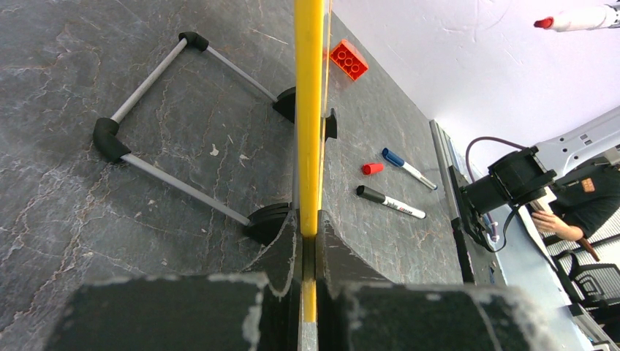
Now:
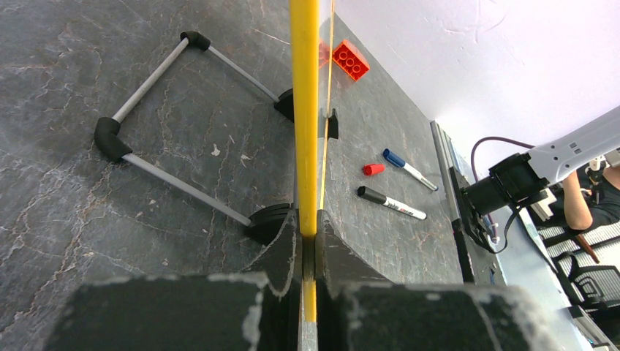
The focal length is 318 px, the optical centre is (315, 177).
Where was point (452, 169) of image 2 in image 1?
[451, 168]
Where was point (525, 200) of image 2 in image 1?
[523, 197]
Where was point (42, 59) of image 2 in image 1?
[41, 60]
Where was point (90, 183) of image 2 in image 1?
[89, 184]
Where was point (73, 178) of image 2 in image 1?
[72, 179]
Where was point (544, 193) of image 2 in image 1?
[542, 190]
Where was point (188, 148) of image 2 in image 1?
[186, 148]
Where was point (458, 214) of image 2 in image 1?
[457, 213]
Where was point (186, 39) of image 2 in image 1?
[185, 39]
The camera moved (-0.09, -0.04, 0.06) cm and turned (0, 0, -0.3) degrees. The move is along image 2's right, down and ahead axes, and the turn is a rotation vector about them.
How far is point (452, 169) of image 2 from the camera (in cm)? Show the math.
Same point in image 1: (451, 168)
Lens distortion: small
Without the rotation = (451, 168) rotated by (0, 0, 0.3) degrees = (451, 169)
Parallax in x = 451 - 452 = -1 px, too small to triangulate
Estimated depth ~ 66.7 cm
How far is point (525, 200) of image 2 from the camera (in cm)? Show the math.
Same point in image 1: (523, 197)
Lens distortion: small
Without the rotation = (523, 197) rotated by (0, 0, 0.3) degrees = (523, 198)
Parallax in x = 523 - 525 = -2 px, too small to triangulate
Estimated depth ~ 53.3 cm
